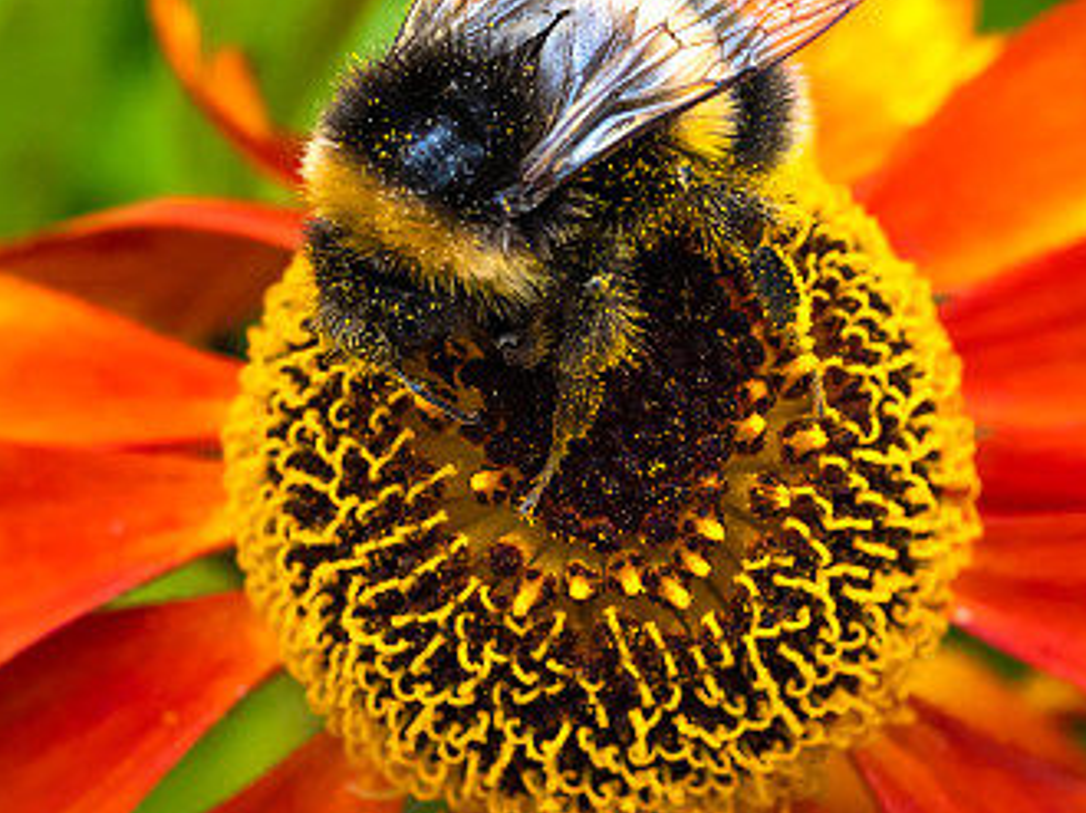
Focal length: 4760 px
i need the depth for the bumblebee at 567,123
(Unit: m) The camera is 0.12 m from the bumblebee at 567,123.
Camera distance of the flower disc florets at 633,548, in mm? 124 mm.
